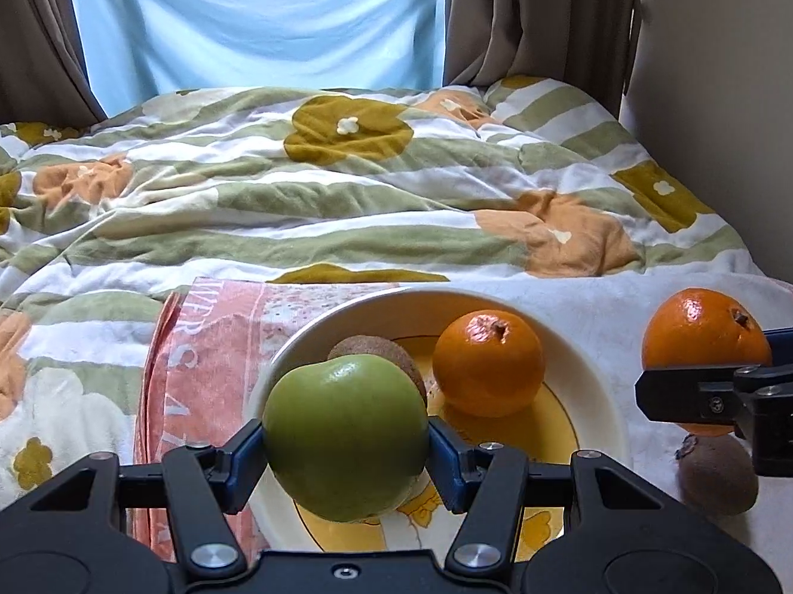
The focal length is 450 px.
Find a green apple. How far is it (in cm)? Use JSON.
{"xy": [344, 423], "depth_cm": 11.9}
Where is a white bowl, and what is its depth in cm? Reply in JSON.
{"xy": [400, 313], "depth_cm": 27.3}
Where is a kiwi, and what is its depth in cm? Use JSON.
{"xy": [706, 458], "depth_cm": 18.3}
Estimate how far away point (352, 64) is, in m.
1.265
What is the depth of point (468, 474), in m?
0.100
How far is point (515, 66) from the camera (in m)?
1.013
